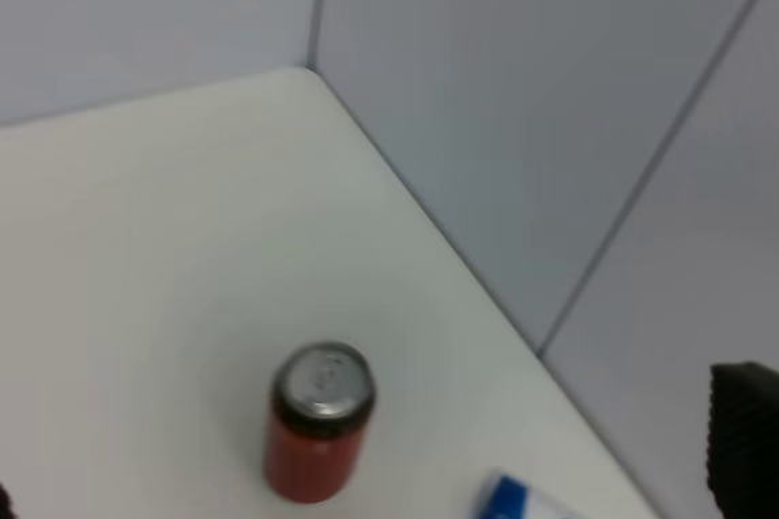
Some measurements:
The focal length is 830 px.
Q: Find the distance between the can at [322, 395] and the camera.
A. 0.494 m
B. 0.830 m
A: A
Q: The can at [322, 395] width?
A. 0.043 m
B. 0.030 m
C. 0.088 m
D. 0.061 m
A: D
